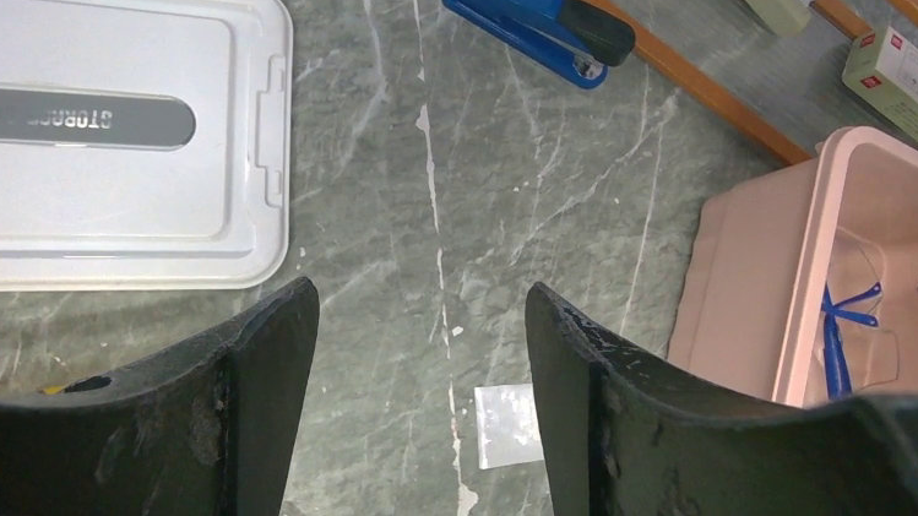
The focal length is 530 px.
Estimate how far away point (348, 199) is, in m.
0.390
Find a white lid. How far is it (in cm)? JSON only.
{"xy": [83, 126], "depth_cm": 33.4}
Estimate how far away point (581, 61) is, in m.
0.447
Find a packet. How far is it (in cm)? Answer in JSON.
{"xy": [503, 423], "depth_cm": 40.3}
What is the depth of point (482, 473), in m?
0.396
